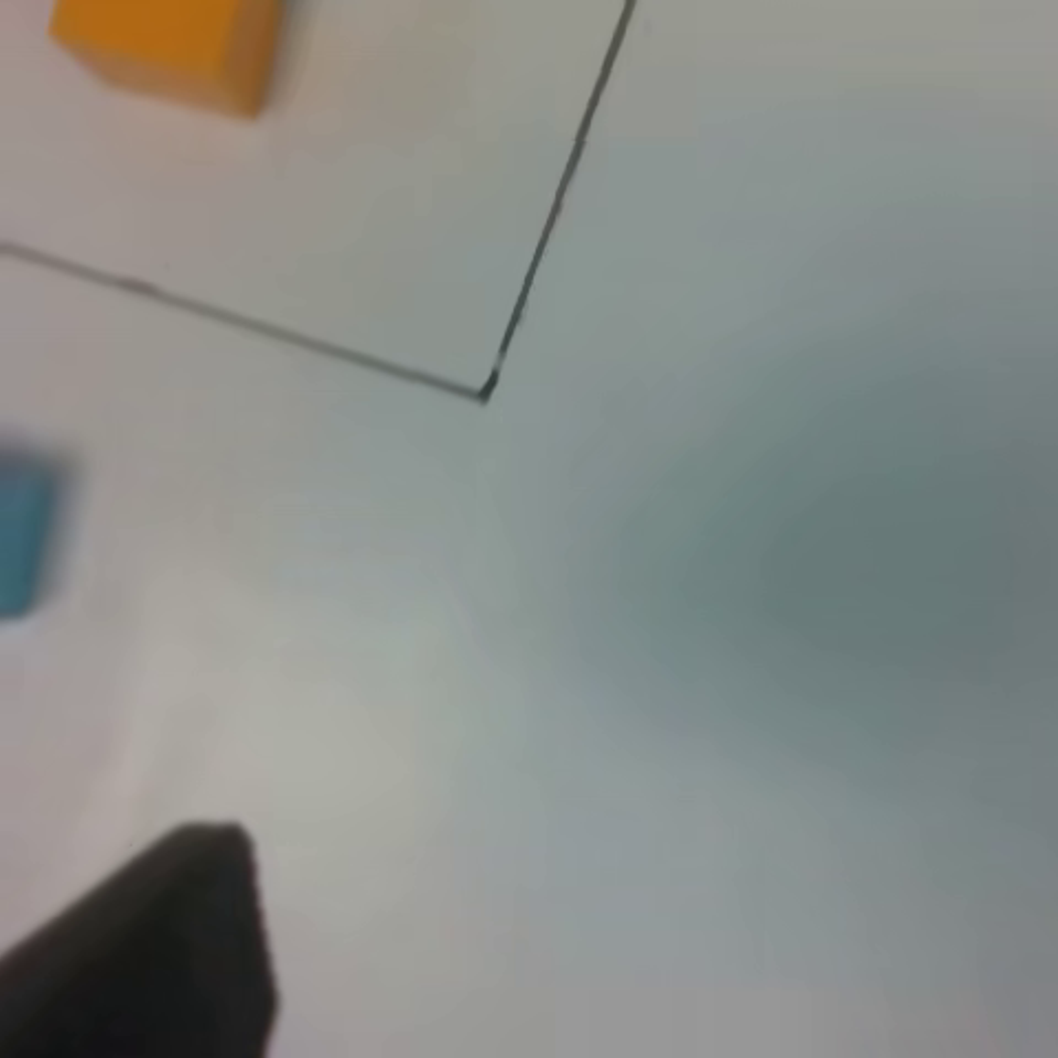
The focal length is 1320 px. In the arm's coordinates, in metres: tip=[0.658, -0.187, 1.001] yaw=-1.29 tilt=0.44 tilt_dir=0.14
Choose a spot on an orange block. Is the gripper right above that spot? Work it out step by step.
Orange block: at (203, 54)
Going straight down, the gripper lands at: (648, 688)
Gap right in the picture ≈ -0.111 m
Gap up in the picture ≈ 0.161 m
Picture right, in the arm's axes = (cos(yaw), sin(yaw)) = (cos(-1.29), sin(-1.29)) = (0.277, -0.961)
Picture up, in the arm's axes = (-sin(yaw), cos(yaw)) = (0.961, 0.277)
Move = gap right × picture right + gap up × picture up = -0.111 × (0.277, -0.961) + 0.161 × (0.961, 0.277) = (0.124, 0.151) m
Target = tip + move = (0.658, -0.187) + (0.124, 0.151) = (0.782, -0.036) m
Length of the move = √(0.124² + 0.151²) = 0.195 m
Lined up (within 0.02 m)? 0.195 ≥ 0.02, so no
